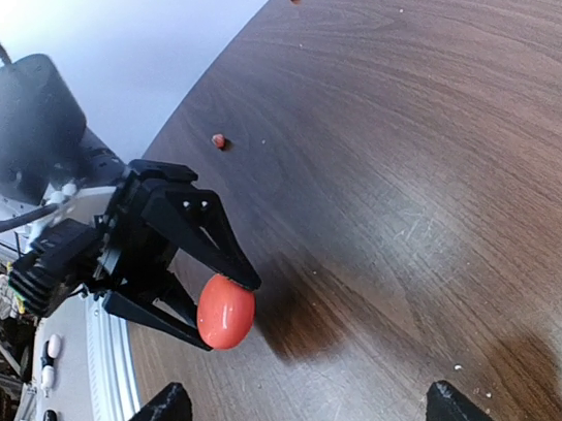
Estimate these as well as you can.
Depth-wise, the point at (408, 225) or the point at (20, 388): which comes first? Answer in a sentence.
Of the point at (408, 225) and the point at (20, 388), the camera is closer to the point at (408, 225).
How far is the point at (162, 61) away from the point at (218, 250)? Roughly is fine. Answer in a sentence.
Going straight from the point at (162, 61) to the point at (218, 250) covers 575 millimetres.
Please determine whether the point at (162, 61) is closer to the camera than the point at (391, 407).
no
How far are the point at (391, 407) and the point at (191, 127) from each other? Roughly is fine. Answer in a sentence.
A string stretched from the point at (391, 407) to the point at (191, 127) would measure 483 millimetres.
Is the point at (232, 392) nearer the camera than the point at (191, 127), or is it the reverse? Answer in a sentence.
Of the point at (191, 127) and the point at (232, 392), the one nearer the lens is the point at (232, 392).
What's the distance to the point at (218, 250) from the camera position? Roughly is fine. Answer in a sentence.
The depth of the point at (218, 250) is 196 millimetres.
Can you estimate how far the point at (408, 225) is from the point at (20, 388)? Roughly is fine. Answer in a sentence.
A string stretched from the point at (20, 388) to the point at (408, 225) would measure 3943 millimetres.
